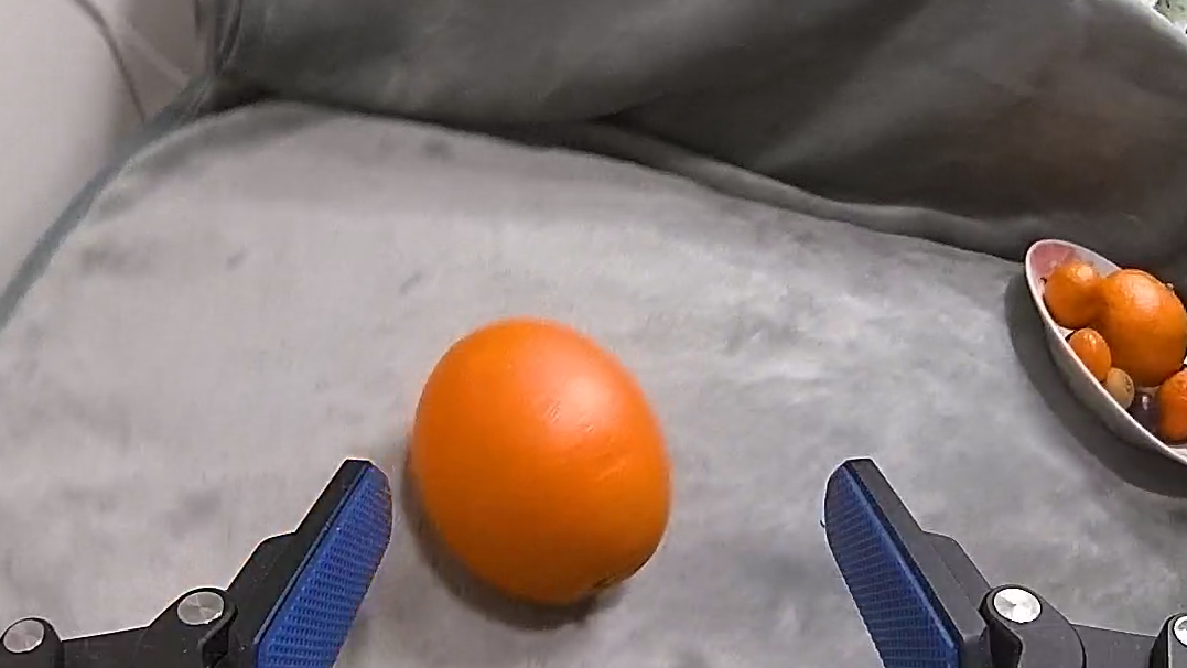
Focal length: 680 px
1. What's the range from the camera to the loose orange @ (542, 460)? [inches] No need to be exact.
Around 6 in
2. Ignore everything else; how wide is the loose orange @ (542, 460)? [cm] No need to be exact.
Around 6 cm
